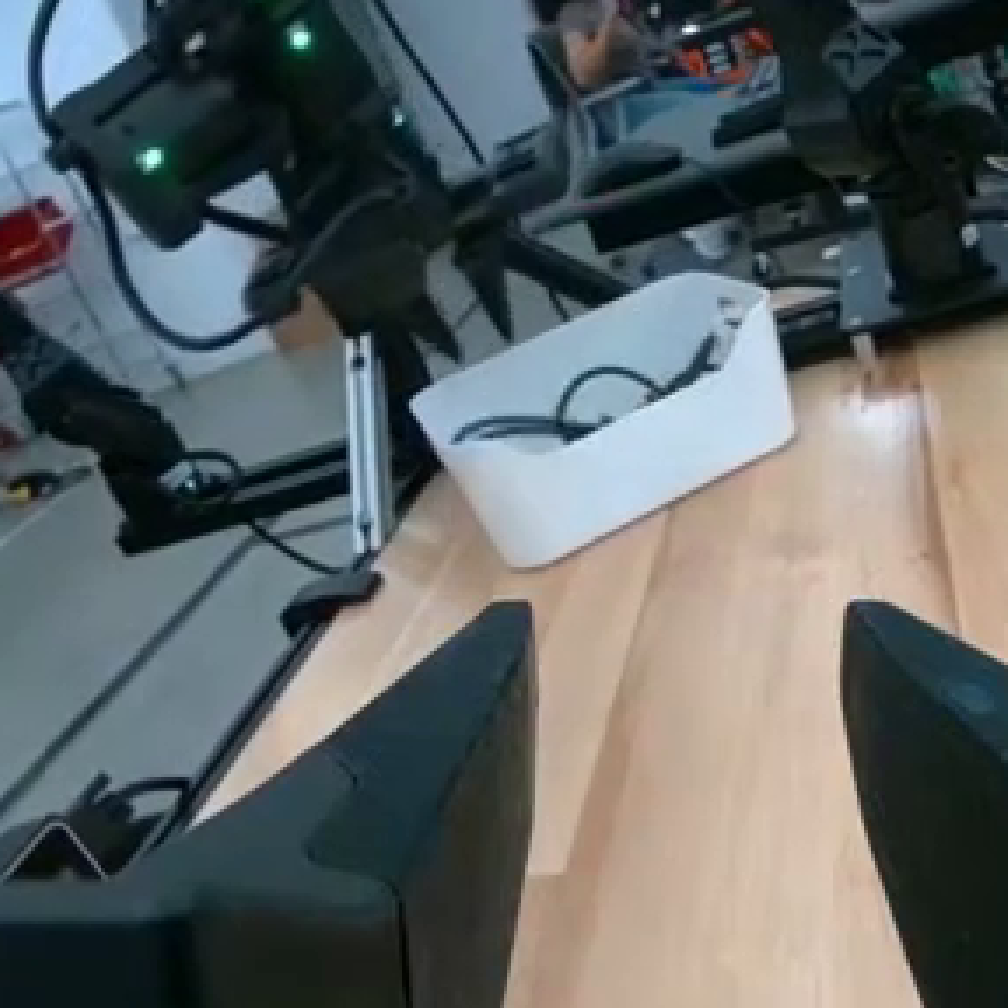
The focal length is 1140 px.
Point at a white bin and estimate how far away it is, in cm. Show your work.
Pixel: (554, 495)
Opposite edges: (461, 489), (774, 332)
Size in pixels = √((774 − 461)² + (489 − 332)²) = 350 px
Actual size ≈ 18.3 cm
Depth = focal length × actual size / size in pixels = 1140 × 18.3 / 350 = 59.6 cm
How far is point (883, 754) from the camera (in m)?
0.093
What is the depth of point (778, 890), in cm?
34.2
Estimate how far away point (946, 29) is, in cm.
100.8
